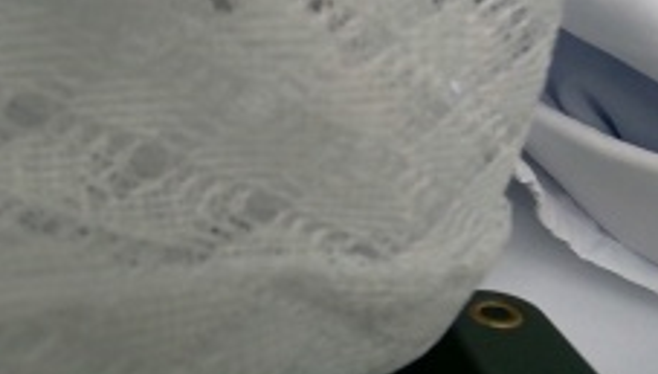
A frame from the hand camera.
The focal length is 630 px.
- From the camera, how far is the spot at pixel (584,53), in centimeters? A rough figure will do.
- 16 cm
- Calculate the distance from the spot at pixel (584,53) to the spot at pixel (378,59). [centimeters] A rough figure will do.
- 12 cm
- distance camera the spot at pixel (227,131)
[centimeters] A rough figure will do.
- 6 cm
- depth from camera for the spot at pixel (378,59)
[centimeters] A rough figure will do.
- 6 cm
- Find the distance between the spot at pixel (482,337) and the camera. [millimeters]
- 74 mm
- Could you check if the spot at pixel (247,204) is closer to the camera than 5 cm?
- No
